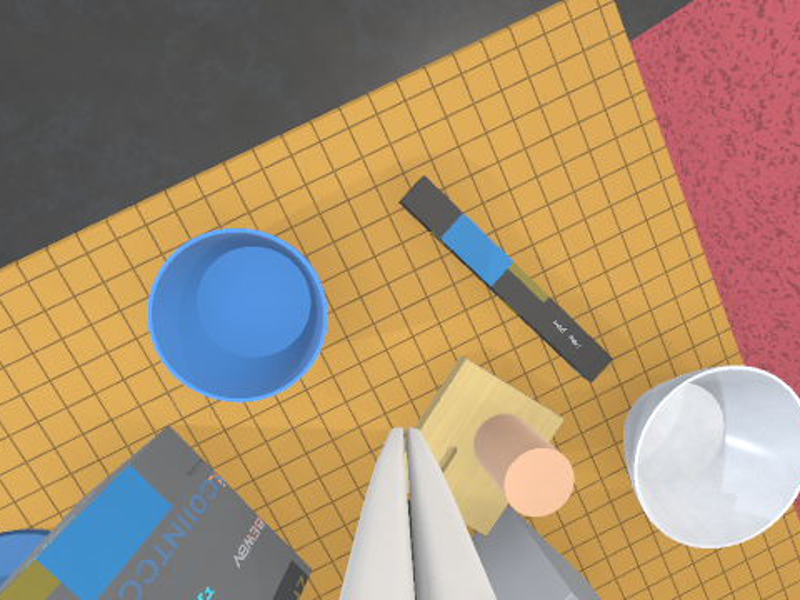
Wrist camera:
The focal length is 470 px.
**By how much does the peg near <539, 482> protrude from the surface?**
roughly 4.0 cm

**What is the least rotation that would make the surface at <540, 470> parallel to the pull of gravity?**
roughly 90°

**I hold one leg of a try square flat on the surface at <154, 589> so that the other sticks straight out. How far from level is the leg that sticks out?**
roughly 31°

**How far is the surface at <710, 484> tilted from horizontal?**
roughly 59°

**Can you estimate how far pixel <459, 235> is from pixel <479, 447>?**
roughly 10.5 cm

